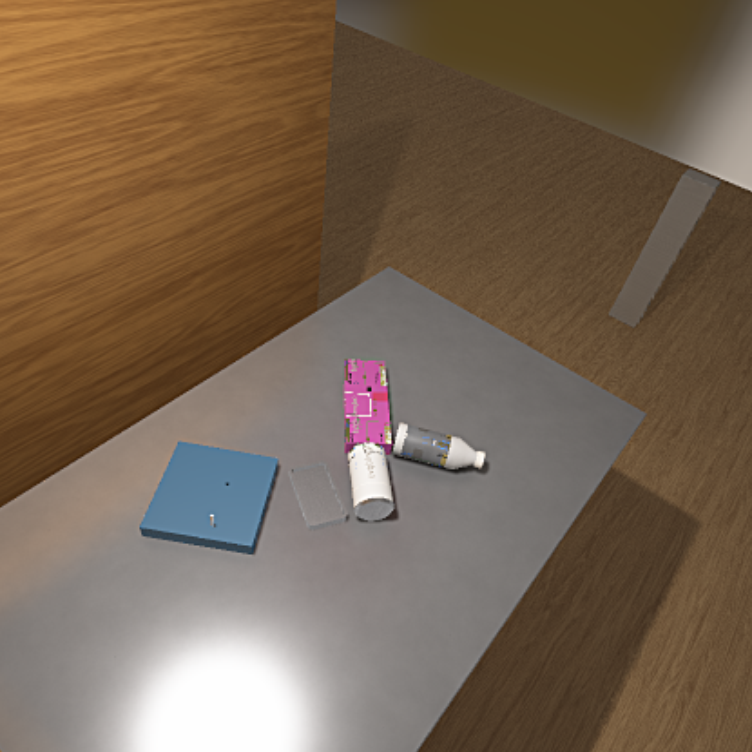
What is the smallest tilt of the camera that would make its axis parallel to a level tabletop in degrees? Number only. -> 44
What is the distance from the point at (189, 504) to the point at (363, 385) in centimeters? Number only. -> 40.3
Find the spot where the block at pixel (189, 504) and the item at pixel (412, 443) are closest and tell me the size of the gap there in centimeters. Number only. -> 20.3
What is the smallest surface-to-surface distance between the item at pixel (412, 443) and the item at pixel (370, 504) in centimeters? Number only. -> 2.0
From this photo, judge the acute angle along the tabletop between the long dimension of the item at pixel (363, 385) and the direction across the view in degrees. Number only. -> 87
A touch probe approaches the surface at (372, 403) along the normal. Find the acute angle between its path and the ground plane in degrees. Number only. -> 90
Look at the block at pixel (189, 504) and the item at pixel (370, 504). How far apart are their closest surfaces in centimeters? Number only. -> 12.0
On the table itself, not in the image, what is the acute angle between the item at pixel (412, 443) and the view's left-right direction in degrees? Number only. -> 13
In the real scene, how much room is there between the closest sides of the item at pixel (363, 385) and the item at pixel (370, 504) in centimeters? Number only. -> 2.0
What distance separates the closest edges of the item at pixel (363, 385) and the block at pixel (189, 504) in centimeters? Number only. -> 12.3
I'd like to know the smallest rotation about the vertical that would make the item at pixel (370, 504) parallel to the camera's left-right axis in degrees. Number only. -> 83
